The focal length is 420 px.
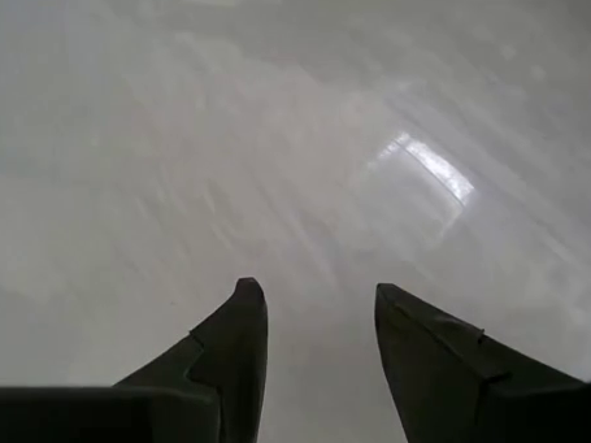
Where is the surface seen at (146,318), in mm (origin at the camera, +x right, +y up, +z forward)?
(-68, -44, 185)

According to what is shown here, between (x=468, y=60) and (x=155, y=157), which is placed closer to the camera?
(x=468, y=60)

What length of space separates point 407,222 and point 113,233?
0.442 feet

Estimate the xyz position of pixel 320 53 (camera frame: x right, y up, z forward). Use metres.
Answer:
(0.011, 0.073, 0.183)

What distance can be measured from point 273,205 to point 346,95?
0.184ft

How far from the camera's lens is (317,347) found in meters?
0.165

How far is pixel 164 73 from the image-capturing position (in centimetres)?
20.2

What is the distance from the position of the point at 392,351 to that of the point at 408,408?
12 millimetres

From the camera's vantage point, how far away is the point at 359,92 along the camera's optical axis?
17.6 centimetres

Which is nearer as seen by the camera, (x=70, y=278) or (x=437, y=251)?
(x=437, y=251)

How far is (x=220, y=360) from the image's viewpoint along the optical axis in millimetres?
63

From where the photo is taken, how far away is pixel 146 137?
19.9 cm

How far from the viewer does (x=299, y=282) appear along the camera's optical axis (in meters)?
0.171

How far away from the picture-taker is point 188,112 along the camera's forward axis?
195 millimetres

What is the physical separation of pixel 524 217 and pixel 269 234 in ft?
0.320

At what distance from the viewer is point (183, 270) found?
0.184m

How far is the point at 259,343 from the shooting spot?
84 mm

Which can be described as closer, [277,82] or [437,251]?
[437,251]

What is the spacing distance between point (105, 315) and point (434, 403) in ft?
0.541

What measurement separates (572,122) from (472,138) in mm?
34

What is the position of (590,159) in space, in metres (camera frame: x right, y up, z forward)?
(0.105, 0.022, 0.151)
